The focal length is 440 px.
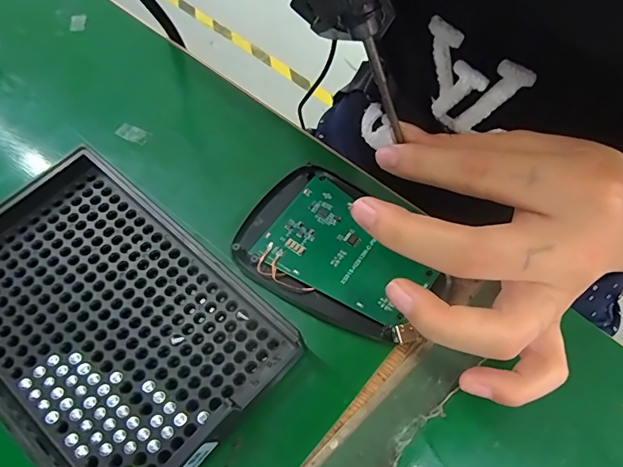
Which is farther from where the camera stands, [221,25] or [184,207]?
[221,25]

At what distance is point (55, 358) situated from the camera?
0.18 metres

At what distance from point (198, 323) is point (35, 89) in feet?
0.60

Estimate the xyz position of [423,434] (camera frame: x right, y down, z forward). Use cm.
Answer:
(4.4, 7.8, 16.1)

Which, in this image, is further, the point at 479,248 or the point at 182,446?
the point at 182,446

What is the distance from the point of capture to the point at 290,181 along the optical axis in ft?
0.72

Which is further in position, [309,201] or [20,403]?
[309,201]

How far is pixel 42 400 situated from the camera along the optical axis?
6.75 inches

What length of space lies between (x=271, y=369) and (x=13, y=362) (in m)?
0.10

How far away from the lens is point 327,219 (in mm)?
206

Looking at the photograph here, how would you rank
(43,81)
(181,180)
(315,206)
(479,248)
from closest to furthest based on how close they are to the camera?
(479,248) < (315,206) < (181,180) < (43,81)

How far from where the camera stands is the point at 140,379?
0.17 meters

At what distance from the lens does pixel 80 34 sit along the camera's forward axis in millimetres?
291

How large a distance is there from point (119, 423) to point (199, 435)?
0.03 m

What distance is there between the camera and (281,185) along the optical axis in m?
0.22

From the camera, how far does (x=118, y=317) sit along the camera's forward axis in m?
0.18

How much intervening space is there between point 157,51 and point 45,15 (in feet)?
0.25

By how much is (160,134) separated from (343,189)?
4.14 inches

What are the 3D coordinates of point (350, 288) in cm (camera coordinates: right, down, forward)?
(1.8, 2.4, 18.9)

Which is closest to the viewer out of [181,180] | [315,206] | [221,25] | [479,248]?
[479,248]

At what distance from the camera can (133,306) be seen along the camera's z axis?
186 mm

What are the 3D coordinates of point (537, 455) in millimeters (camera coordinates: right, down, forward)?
(86, 85, 153)

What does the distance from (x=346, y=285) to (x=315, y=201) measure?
45 millimetres
